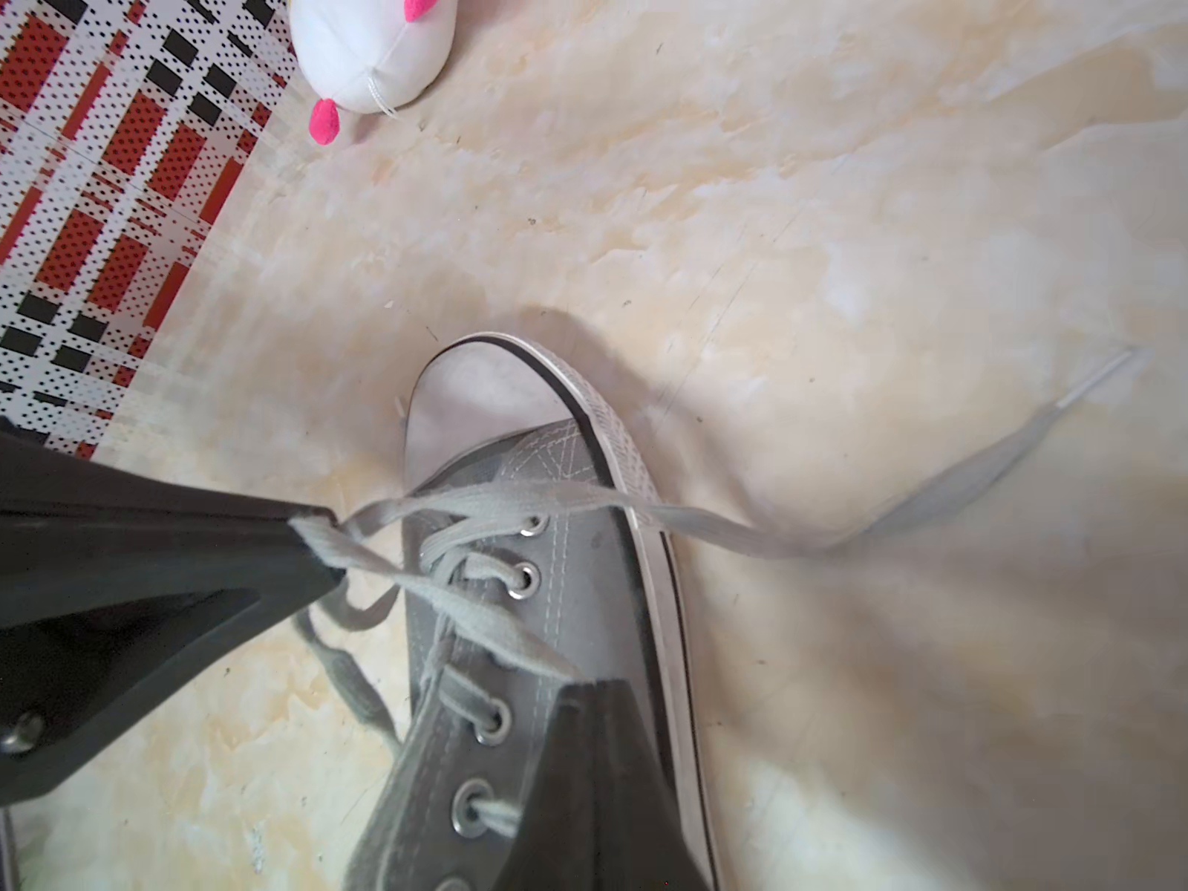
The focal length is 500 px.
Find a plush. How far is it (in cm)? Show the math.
Location: (374, 47)
Edge pixels: (303, 72), (439, 72)
Size in the image = 439 − 303 = 136 px
Actual size ≈ 8.3 cm
Depth = focal length × actual size ÷ size in the image = 500 × 8.3 ÷ 136 = 30.5 cm
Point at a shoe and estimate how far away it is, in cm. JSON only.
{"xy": [533, 573], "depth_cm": 14.0}
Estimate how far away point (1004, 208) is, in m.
0.143
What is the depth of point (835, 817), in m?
0.124
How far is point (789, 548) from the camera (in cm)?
14.5
